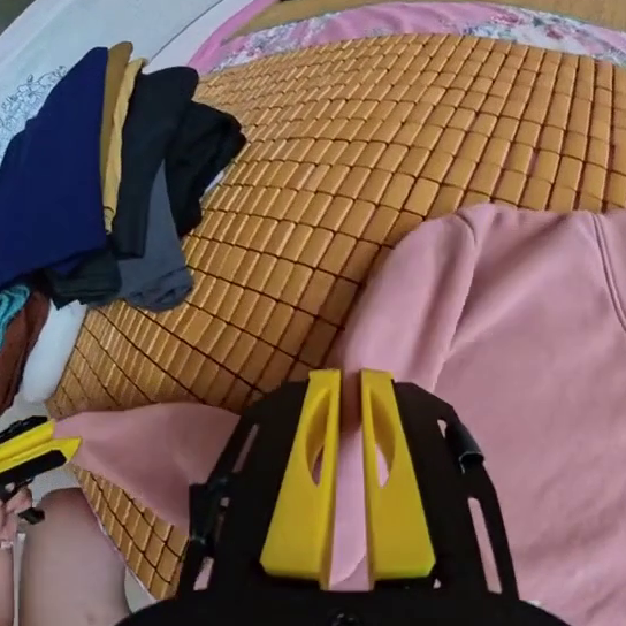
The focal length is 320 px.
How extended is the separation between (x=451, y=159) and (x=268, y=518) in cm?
33.2

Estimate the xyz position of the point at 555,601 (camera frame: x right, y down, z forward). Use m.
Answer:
(0.157, 0.183, 0.114)

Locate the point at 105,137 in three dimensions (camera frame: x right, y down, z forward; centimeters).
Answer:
(-25.8, -22.5, 33.3)

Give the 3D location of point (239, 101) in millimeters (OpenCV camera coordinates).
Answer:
(-139, -390, 533)

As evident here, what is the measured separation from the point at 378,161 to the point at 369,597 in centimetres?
35.6

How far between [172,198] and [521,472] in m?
0.448

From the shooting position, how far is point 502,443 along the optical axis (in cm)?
17.6

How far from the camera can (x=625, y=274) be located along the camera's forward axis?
0.165 m

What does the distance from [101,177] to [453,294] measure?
0.396 m

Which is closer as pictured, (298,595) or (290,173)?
(298,595)

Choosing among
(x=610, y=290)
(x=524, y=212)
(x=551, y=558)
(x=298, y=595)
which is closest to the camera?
(x=298, y=595)

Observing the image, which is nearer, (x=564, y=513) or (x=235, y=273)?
(x=564, y=513)

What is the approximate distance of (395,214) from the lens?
286mm

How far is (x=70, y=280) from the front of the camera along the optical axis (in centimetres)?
35.8

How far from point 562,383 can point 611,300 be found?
2.92 inches

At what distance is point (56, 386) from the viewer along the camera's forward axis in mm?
505

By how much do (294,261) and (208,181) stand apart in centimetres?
19.2

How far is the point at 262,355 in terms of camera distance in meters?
0.294

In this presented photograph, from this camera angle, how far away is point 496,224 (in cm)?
22.1

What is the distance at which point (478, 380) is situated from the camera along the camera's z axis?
196 mm

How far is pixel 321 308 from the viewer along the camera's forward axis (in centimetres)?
28.4

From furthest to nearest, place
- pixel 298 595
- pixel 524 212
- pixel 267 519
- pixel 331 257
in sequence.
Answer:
pixel 331 257 > pixel 524 212 > pixel 267 519 > pixel 298 595
